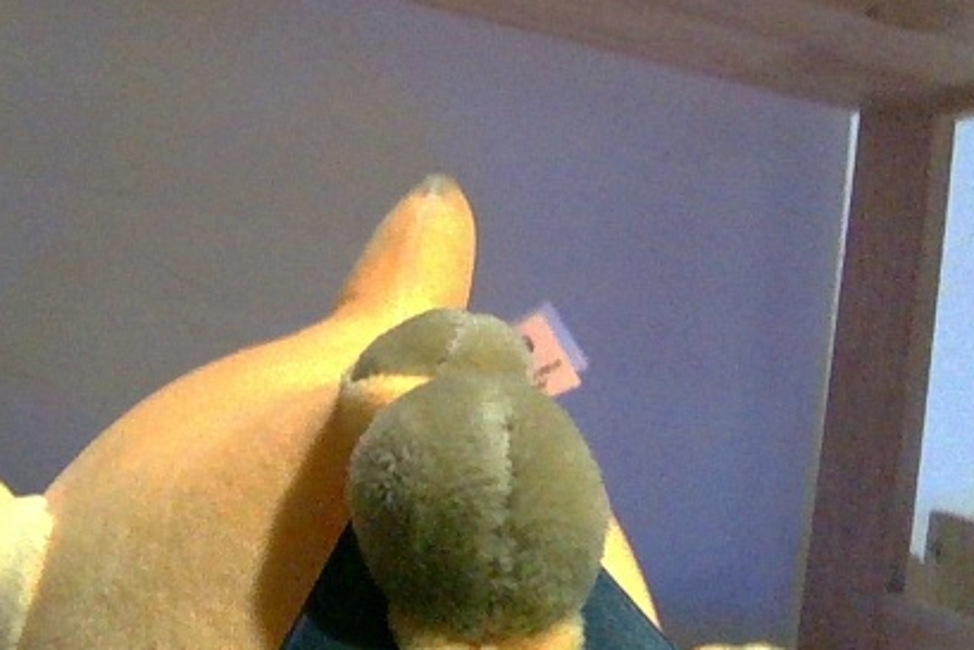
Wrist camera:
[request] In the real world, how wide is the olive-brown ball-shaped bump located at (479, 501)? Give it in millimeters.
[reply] 20 mm wide.
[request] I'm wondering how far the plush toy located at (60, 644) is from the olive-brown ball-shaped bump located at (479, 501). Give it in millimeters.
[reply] Looks like 80 mm.
